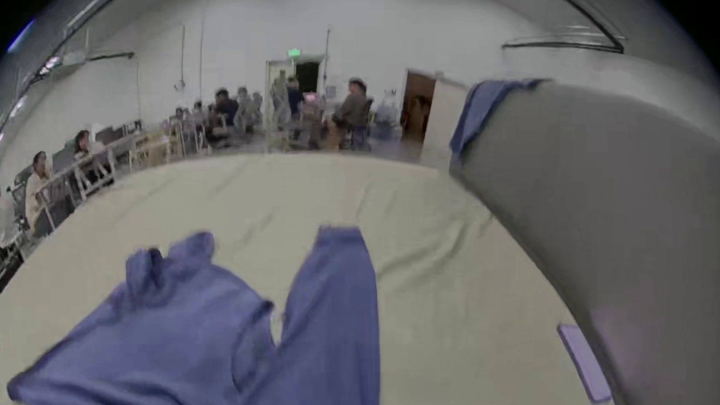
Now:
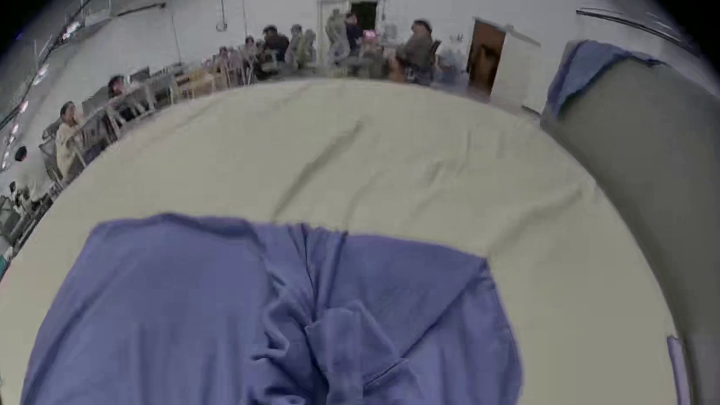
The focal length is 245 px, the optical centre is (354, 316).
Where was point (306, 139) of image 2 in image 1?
[239, 219]
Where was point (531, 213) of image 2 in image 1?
[404, 255]
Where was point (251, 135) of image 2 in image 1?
[201, 214]
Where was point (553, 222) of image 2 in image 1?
[426, 257]
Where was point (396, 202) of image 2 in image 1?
[293, 266]
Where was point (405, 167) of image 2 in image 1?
[306, 237]
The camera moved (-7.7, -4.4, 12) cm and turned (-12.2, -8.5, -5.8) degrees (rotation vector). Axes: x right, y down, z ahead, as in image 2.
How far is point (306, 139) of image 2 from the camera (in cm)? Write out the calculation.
In image 1: (239, 219)
Lens distortion: too large to triangulate
Depth by eye ≈ 33.3 cm
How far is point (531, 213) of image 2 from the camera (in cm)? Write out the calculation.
In image 1: (404, 255)
Lens distortion: too large to triangulate
Depth by eye ≈ 26.5 cm
